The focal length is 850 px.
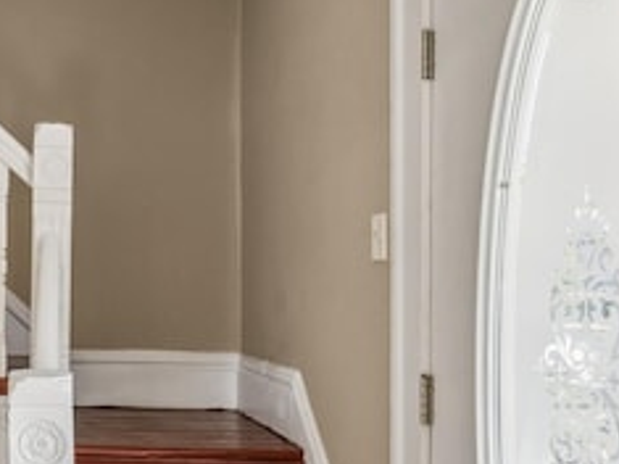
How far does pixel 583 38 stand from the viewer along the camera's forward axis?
1490mm

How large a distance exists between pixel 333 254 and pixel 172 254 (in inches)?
54.0

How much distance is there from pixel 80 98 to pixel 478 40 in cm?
229

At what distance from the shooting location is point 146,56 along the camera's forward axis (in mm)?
3728

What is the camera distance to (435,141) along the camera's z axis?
1924mm

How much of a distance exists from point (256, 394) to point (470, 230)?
176 centimetres

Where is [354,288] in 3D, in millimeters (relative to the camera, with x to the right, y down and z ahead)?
(103, 151, 2335)

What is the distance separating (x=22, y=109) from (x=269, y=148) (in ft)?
3.74

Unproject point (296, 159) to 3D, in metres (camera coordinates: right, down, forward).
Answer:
(-0.06, -0.24, 2.93)

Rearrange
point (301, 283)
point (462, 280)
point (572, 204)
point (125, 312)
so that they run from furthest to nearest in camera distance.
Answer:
point (125, 312), point (301, 283), point (462, 280), point (572, 204)

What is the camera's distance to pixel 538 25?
159 cm

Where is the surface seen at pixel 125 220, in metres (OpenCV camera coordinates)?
(-0.81, -0.06, 3.68)

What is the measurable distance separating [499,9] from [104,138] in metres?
2.32

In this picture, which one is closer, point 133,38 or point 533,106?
point 533,106

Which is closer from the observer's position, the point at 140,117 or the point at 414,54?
the point at 414,54

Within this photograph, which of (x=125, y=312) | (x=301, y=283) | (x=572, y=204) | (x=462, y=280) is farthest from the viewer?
(x=125, y=312)

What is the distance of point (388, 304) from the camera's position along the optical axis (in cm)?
209

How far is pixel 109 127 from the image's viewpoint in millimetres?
3666

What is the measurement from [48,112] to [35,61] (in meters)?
0.22

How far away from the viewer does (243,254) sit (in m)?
3.72

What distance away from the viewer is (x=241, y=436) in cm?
296

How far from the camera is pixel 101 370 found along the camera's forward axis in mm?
3597

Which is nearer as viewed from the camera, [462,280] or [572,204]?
[572,204]
